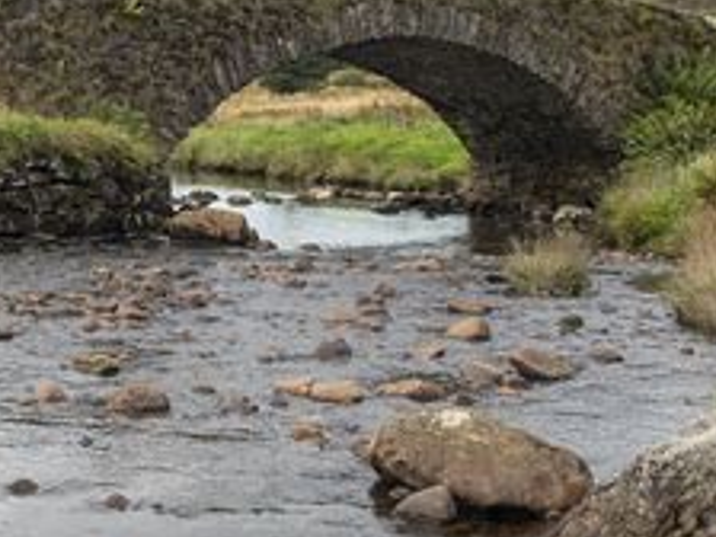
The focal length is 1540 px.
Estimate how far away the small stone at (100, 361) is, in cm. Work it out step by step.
Edge pixels: (71, 362), (126, 362)
True span ≈ 35.3 cm
Span in pixels = 126 − 71 = 55 px
Distance from the camera = focal length × true span / span in pixels = 1540 × 35.3 / 55 = 988.4 cm
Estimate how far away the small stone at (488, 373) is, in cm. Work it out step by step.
Edge pixels: (460, 373), (514, 373)
True span ≈ 34.5 cm
Span in pixels = 514 − 460 = 54 px
Distance from the camera = focal length × true span / span in pixels = 1540 × 34.5 / 54 = 983.9 cm
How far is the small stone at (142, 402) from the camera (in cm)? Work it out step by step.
Edge pixels: (107, 401), (171, 401)
True span ≈ 35.6 cm
Span in pixels = 171 − 107 = 64 px
Distance from the camera = focal length × true span / span in pixels = 1540 × 35.6 / 64 = 856.6 cm
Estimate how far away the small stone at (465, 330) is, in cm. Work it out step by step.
Edge pixels: (445, 330), (491, 330)
True span ≈ 35.3 cm
Span in pixels = 491 − 445 = 46 px
Distance from the camera = focal length × true span / span in pixels = 1540 × 35.3 / 46 = 1181.8 cm
